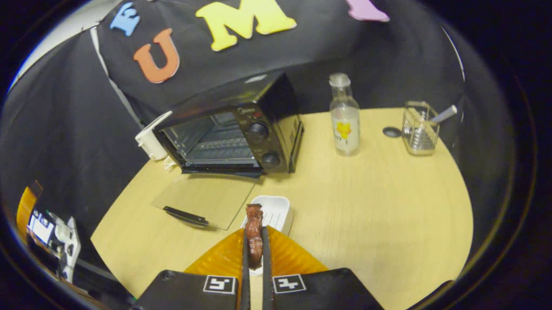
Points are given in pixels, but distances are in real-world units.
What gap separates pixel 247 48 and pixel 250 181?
54.4cm

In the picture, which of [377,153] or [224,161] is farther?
[224,161]

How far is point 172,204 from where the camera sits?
0.41 metres

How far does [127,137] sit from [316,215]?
101.2cm

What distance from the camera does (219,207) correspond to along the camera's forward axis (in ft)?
1.17

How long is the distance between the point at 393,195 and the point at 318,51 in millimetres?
548

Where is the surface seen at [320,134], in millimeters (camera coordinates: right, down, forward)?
(128, -65, 478)

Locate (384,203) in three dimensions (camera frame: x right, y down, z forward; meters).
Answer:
(0.195, 0.093, 0.252)

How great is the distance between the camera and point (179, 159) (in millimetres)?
464

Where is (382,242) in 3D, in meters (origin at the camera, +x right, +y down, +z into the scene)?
(0.171, 0.147, 0.198)

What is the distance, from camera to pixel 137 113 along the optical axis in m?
0.78

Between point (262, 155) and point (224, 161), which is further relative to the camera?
point (224, 161)

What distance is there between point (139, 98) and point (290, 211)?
1025 mm

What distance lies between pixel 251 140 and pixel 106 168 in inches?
48.11

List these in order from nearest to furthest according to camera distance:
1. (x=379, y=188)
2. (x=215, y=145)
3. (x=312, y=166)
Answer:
1. (x=379, y=188)
2. (x=312, y=166)
3. (x=215, y=145)

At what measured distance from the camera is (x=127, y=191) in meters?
0.57

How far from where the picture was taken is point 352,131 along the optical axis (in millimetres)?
336

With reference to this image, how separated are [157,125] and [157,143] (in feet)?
0.91

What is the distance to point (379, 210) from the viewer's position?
24.7 centimetres

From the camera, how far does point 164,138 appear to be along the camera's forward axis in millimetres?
414

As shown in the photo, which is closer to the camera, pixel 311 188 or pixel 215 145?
pixel 311 188

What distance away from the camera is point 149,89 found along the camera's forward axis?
67.7cm

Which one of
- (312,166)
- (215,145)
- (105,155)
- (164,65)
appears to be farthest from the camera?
(105,155)
